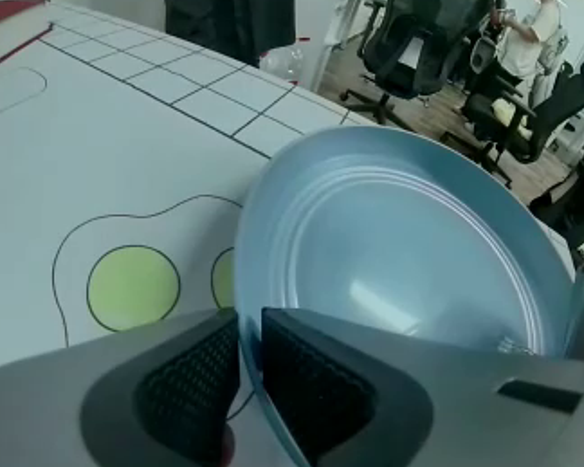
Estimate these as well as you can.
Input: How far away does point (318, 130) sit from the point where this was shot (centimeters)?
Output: 16.9 centimeters
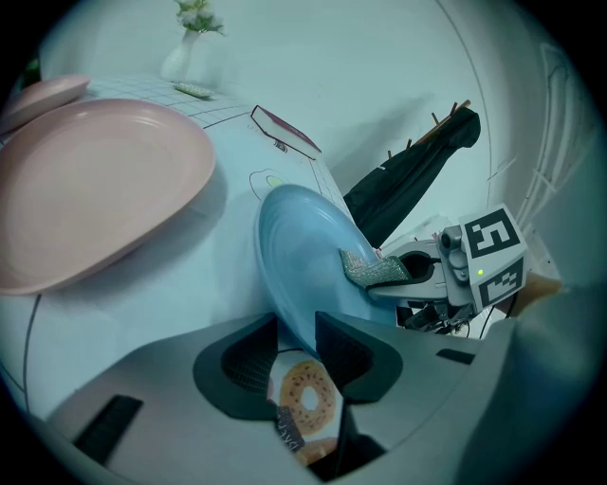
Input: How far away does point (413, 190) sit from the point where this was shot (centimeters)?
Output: 59.8 centimeters
